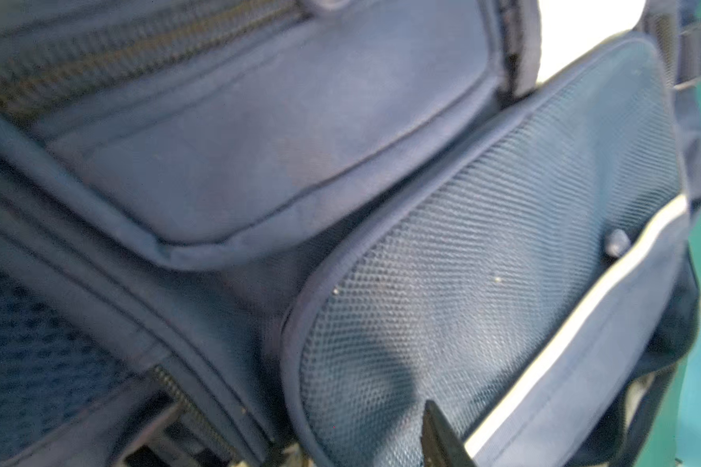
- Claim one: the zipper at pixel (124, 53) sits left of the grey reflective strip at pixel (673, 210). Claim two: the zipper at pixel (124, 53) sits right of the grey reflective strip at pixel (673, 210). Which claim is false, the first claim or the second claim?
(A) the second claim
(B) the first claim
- (A) the second claim
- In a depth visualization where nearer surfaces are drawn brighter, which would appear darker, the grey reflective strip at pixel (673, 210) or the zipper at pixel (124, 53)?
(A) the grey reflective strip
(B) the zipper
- (A) the grey reflective strip
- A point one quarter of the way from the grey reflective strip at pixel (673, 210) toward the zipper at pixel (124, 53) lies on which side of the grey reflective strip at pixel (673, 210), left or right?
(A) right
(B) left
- (B) left
